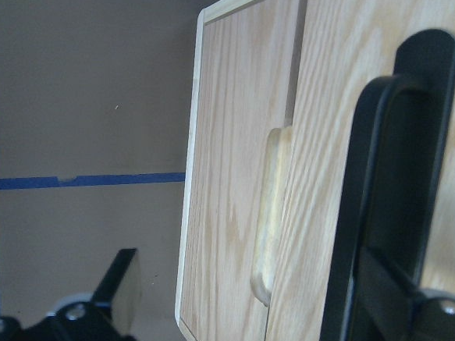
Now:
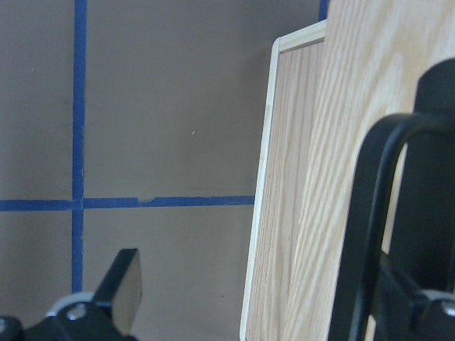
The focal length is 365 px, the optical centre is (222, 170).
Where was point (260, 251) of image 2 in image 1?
[191, 228]
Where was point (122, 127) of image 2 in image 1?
[36, 101]
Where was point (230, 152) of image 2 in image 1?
[157, 128]
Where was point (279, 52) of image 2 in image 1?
[204, 24]
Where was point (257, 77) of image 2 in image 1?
[183, 50]
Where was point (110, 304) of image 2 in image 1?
on the gripper
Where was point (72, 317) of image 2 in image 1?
on the gripper
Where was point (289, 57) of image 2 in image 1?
[212, 28]
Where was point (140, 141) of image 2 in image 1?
[56, 116]
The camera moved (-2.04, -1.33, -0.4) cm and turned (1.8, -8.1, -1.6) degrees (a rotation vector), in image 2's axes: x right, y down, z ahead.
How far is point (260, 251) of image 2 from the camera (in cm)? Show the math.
Same point in image 1: (191, 228)
Lens distortion: small
Corrected for the turn = (191, 228) rotated by (-1.8, 8.1, 1.6) degrees = (241, 240)
Shift in x = 241 - 260 = -19 px
Pixels from centre = 241 - 222 = 19 px
Depth = (focal length * move right - pixels from centre * move ahead) / shift = (365 * (-2.04) - 19 * (-0.4)) / (-19) = (-744.6 - (-7.6)) / (-19) = -737 / (-19) = 38.8 cm
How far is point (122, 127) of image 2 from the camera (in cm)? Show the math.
Same point in image 1: (36, 101)
Lens distortion: small
Corrected for the turn = (36, 101) rotated by (-1.8, 8.1, 1.6) degrees = (99, 112)
Shift in x = 99 - 122 = -23 px
Pixels from centre = 99 - 222 = -123 px
Depth = (focal length * move right - pixels from centre * move ahead) / shift = (365 * (-2.04) - (-123) * (-0.4)) / (-23) = (-744.6 - 49.2) / (-23) = -793.8 / (-23) = 34.5 cm
